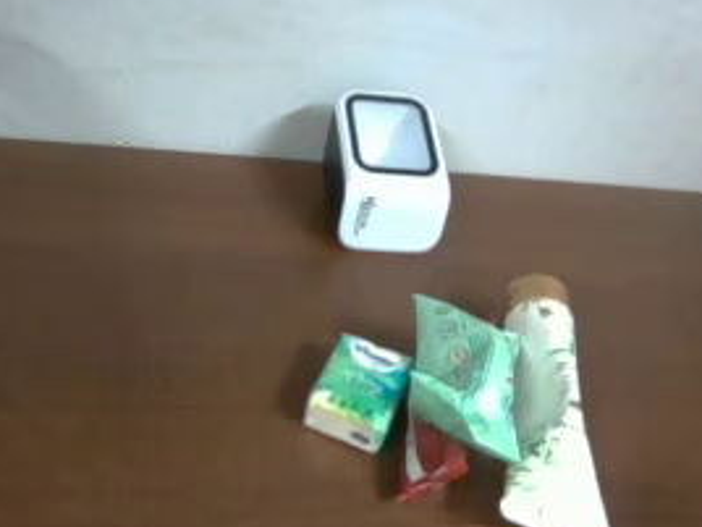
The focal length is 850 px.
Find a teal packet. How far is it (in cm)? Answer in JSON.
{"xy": [467, 378], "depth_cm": 52.4}
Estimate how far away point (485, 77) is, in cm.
77.4
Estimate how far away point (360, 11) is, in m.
0.721
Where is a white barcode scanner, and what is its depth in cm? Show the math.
Position in the image: (391, 166)
Edge pixels: (387, 95), (387, 250)
Size in the image = 250 - 95 = 155 px
Actual size ≈ 13.4 cm
Distance = focal length × actual size / size in the image = 850 × 13.4 / 155 = 73.5 cm
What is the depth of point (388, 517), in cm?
51.2
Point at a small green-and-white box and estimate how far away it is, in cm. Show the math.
Position in the image: (357, 389)
Edge pixels: (320, 376), (399, 411)
Size in the image = √((399 - 320)² + (411 - 376)²) = 86 px
Actual size ≈ 5.5 cm
Distance = focal length × actual size / size in the image = 850 × 5.5 / 86 = 54.4 cm
